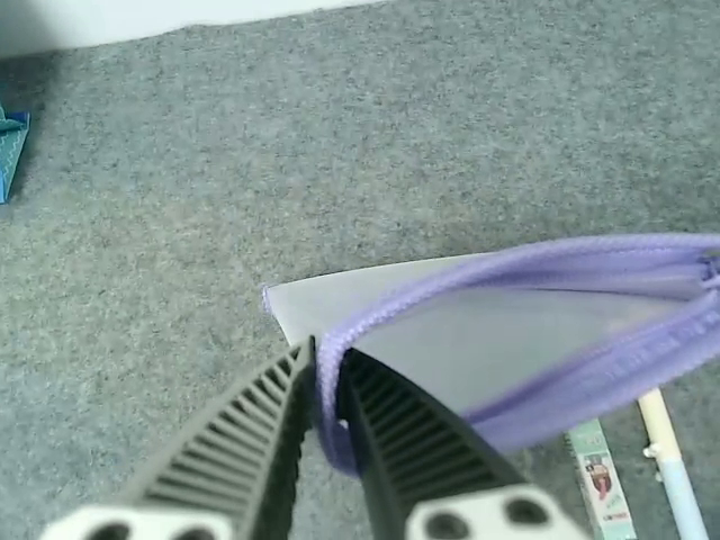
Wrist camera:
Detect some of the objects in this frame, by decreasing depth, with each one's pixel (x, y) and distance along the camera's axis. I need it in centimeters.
white blue pen: [664, 448]; 26.8 cm
small green white box: [604, 498]; 25.7 cm

